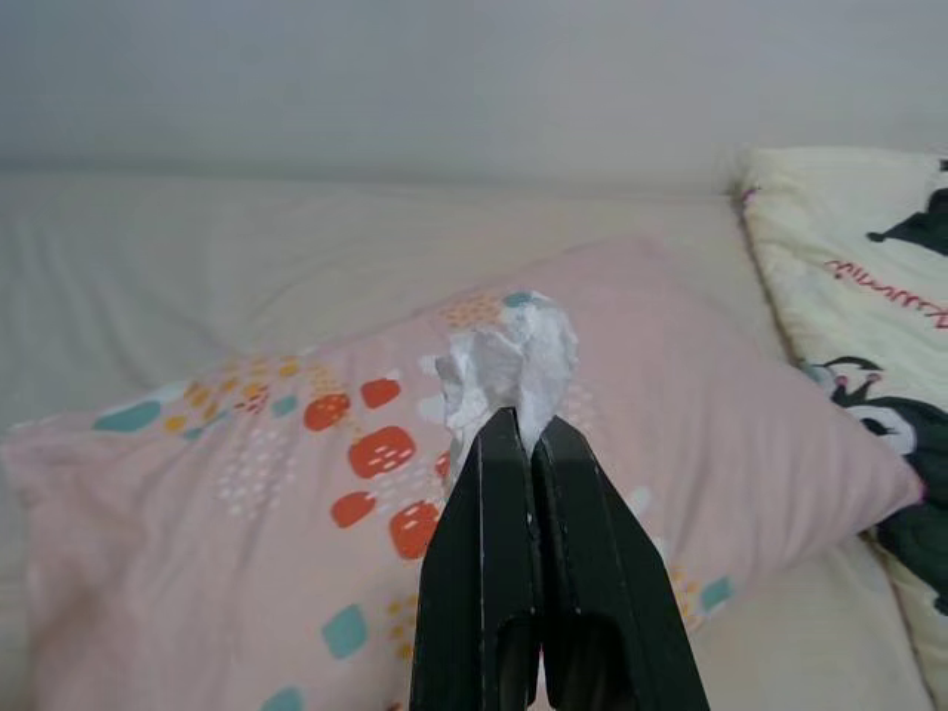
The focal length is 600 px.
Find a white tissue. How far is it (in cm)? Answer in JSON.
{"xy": [519, 363], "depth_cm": 10.9}
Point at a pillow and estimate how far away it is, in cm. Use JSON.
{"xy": [231, 522], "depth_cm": 38.5}
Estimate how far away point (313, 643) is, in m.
0.354
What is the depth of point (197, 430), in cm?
42.5
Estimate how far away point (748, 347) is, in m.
0.541
